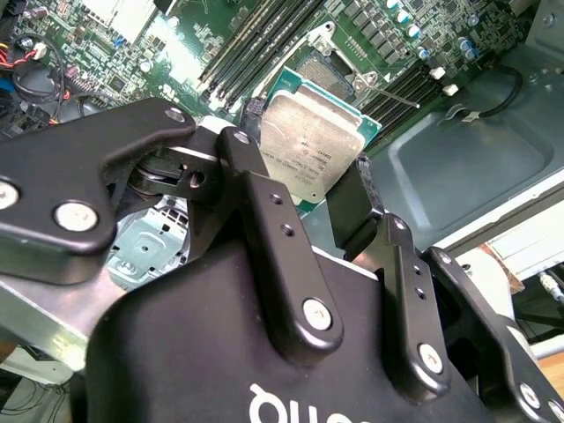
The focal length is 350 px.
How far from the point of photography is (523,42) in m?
0.28

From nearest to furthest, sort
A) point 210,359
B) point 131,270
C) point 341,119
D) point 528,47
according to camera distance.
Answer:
1. point 210,359
2. point 341,119
3. point 528,47
4. point 131,270

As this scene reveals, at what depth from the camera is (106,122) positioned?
86mm

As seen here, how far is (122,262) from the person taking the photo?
0.33 meters

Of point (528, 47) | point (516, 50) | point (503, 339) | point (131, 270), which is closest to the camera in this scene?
point (503, 339)

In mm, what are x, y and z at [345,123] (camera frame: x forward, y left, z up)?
(141, -27, 35)

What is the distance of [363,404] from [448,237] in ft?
0.57

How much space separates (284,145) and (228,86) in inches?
7.28

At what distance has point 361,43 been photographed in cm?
28.2

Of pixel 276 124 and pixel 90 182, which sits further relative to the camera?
pixel 276 124

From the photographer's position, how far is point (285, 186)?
0.326 ft

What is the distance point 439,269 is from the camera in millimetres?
122

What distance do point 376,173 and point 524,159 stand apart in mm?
131

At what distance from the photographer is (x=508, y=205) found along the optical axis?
0.644 ft

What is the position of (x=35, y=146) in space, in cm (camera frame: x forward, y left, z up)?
(6.9, 4.9, 1.3)

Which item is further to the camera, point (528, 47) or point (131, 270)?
point (131, 270)

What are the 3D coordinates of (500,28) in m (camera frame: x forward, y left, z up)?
(0.273, -0.175, 0.144)

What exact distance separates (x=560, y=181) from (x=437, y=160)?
9.9cm

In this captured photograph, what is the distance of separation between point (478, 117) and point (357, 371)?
10.35 inches

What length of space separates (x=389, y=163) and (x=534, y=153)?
12.7cm

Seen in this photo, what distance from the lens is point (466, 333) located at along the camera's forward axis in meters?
0.11

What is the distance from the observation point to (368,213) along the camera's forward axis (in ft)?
0.43

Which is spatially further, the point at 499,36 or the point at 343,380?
the point at 499,36
